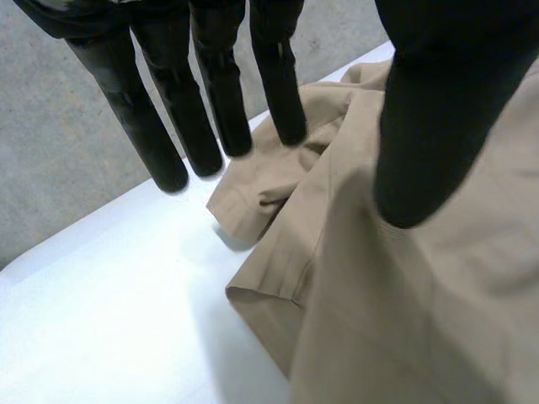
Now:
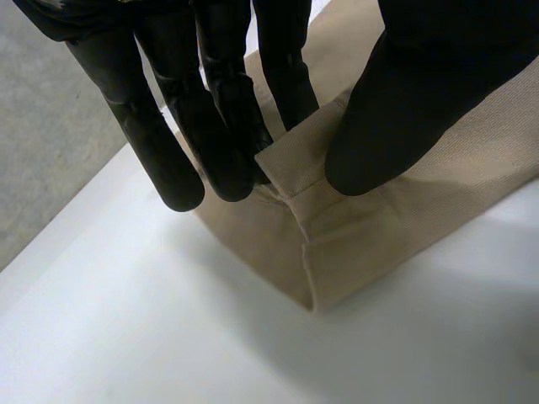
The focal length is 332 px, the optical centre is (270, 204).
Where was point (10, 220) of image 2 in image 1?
[133, 167]
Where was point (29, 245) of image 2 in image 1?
[138, 186]
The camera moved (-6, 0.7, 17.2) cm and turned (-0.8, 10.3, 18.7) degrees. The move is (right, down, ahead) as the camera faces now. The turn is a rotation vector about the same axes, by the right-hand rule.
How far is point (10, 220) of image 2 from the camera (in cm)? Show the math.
In image 1: (133, 167)
Lens distortion: small
With the camera's turn undone = (133, 167) rotated by (0.8, -10.3, -18.7) degrees = (51, 219)
Shift in x = 51 − 10 = 41 px
Pixels from centre = 51 − 270 = -219 px
Depth = (focal length × move right − pixels from centre × move ahead) ÷ shift = (332 × (-6) − (-219) × 17.2) ÷ 41 = (-1992 − (-3766.8)) ÷ 41 = 1774.8 ÷ 41 = 43.3 cm
